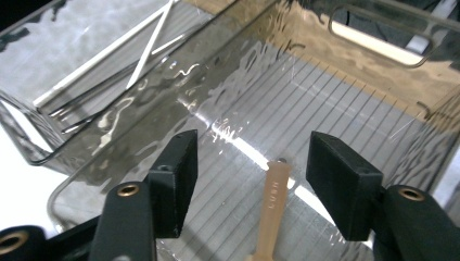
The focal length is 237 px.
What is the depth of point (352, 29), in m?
0.212
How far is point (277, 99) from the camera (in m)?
0.234
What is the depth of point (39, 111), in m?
0.260
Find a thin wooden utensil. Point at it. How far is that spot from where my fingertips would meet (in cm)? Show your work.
Where the fingertips would meet: pixel (248, 144), depth ≈ 11.2 cm
Thin wooden utensil: pixel (271, 209), depth ≈ 18.7 cm
Ahead = object depth − fingertip depth = 18.7 − 11.2 = 7.5 cm
Right of the fingertips ≈ 2.4 cm
Down from the fingertips ≈ 5.6 cm
Total distance = √(ahead² + right² + down²) = √(7.5² + 2.4² + 5.6²) = 9.7 cm
